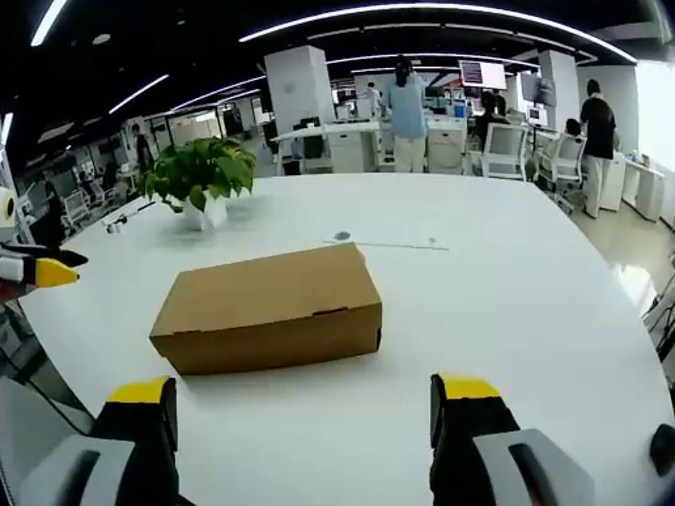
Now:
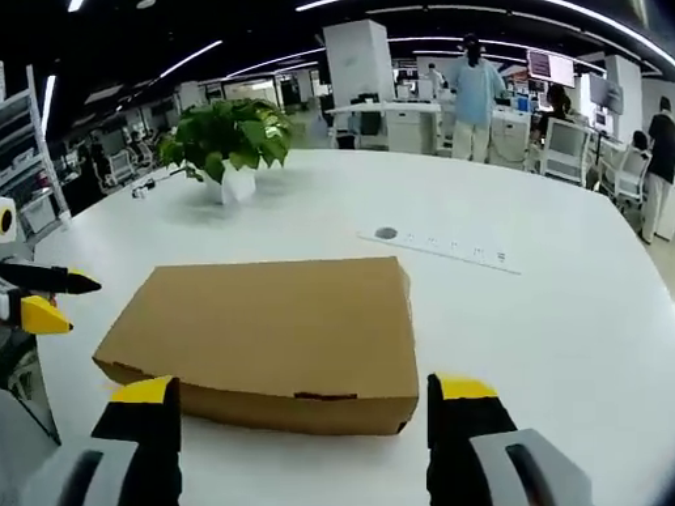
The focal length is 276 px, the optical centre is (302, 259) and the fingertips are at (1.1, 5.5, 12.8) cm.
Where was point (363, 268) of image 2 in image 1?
[329, 252]
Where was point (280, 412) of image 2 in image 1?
[295, 341]
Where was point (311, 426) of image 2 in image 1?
[311, 354]
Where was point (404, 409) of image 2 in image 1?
[375, 319]
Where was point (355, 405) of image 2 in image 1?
[345, 318]
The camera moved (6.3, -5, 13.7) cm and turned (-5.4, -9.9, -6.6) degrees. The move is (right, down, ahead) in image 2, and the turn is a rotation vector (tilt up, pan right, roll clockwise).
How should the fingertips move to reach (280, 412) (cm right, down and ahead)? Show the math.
Match in image 1: (295, 341)
Lens distortion: too large to triangulate
Estimated depth ≈ 18.3 cm
Right of the camera ≈ -1.6 cm
Down from the camera ≈ 11.4 cm
Offset = (right, down, depth) − fingertips = (-1.6, 11.4, 18.3) − (1.1, 5.5, 12.8) = (-2.7, 5.9, 5.5) cm
Is that point where the fingertips would close? no
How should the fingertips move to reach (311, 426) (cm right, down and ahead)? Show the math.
Match in image 1: (311, 354)
Lens distortion: too large to triangulate
Estimated depth ≈ 19.9 cm
Right of the camera ≈ 0.8 cm
Down from the camera ≈ 13.9 cm
Offset = (right, down, depth) − fingertips = (0.8, 13.9, 19.9) − (1.1, 5.5, 12.8) = (-0.3, 8.4, 7.1) cm
Is that point where the fingertips would close? no
